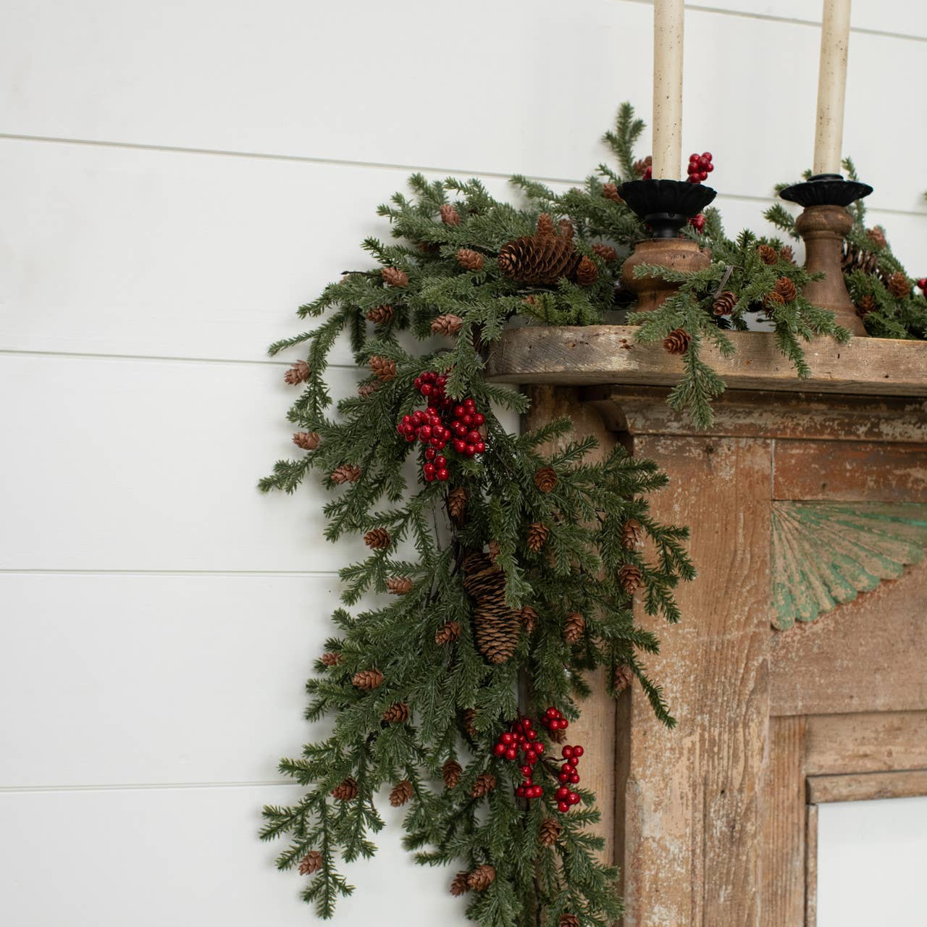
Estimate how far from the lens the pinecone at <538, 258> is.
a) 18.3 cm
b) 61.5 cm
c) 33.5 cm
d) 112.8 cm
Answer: d) 112.8 cm
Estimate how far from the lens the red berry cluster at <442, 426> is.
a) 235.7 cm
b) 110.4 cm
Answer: b) 110.4 cm
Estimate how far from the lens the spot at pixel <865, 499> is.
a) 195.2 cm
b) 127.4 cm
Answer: b) 127.4 cm
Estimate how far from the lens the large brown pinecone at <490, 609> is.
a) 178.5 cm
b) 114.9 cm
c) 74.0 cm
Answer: b) 114.9 cm
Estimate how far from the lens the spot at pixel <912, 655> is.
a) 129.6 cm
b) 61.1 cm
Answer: a) 129.6 cm
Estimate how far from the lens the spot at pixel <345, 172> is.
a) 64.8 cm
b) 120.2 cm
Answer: b) 120.2 cm
